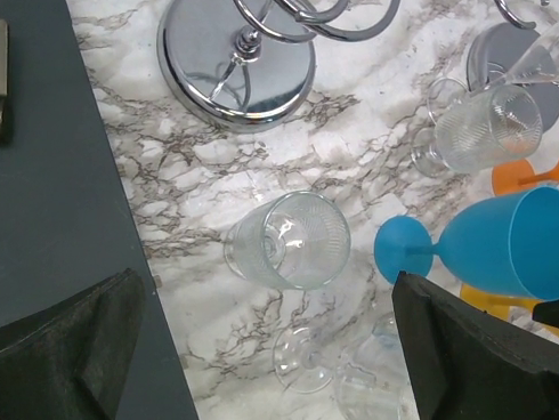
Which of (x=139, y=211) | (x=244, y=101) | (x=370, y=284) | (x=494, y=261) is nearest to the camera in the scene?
(x=494, y=261)

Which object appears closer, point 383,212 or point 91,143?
point 91,143

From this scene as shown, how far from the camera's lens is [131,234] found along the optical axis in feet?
1.079

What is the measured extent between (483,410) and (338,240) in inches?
9.54

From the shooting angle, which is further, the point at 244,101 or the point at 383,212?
the point at 383,212

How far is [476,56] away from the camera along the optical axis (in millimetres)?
533

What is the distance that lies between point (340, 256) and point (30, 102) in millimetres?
243

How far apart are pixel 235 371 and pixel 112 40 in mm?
304

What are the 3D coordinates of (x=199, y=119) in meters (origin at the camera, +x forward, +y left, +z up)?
(0.406, 0.072, 0.081)

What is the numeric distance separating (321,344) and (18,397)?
361 millimetres

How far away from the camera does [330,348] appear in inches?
16.61

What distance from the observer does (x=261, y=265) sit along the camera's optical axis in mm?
298

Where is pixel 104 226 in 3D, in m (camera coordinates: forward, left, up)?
(0.323, 0.126, -0.012)

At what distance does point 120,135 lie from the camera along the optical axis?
378 mm

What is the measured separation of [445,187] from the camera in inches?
19.70

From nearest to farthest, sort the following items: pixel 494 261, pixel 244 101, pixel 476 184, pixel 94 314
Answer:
pixel 94 314
pixel 494 261
pixel 244 101
pixel 476 184

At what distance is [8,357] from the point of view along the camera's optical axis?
0.079 m

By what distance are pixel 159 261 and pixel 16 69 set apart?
175mm

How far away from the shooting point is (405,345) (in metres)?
0.140

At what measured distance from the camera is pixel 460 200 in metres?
0.506

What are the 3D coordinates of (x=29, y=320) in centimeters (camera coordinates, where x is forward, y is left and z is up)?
(10.0, 5.6, -2.5)

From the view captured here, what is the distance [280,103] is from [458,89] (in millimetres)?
240
